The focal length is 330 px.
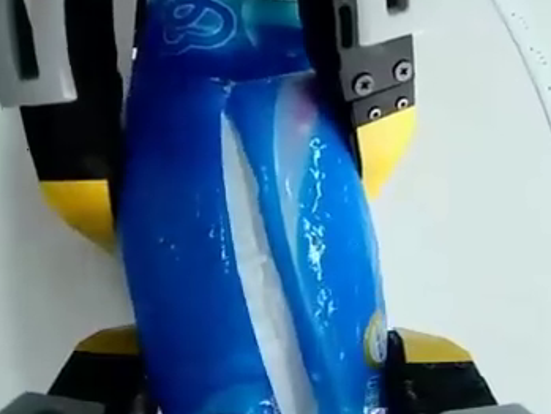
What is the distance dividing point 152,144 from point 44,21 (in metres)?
0.04

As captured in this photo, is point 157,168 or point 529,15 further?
point 529,15

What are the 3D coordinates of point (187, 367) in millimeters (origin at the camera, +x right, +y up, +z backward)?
(-21, -40, -73)

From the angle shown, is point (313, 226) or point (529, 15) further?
point (529, 15)

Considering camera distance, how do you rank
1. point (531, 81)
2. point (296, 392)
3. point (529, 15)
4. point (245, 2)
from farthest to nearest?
point (529, 15) > point (531, 81) > point (245, 2) > point (296, 392)

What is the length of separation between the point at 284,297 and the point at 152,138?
2.13 inches

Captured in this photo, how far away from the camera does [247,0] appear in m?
0.10

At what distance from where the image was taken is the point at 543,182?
0.19 metres

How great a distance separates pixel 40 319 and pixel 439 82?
0.26 m

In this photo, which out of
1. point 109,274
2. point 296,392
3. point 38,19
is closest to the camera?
point 38,19

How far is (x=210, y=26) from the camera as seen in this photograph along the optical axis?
0.10 meters

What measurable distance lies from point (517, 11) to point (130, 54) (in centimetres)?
35.6

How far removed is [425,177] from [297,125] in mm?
111

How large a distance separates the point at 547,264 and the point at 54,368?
301mm

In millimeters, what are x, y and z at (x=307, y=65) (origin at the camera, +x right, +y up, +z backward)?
(10, 46, -101)

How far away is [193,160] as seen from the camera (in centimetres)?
8.1

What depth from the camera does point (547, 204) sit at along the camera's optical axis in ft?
0.61

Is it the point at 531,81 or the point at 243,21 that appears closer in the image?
the point at 243,21

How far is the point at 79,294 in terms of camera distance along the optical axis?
0.414 feet

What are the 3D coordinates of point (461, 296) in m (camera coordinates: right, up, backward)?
(0.102, -0.051, -0.159)

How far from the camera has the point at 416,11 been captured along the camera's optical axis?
0.208ft

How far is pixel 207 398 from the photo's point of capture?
0.07 meters

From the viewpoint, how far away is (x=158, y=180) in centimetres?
8.1
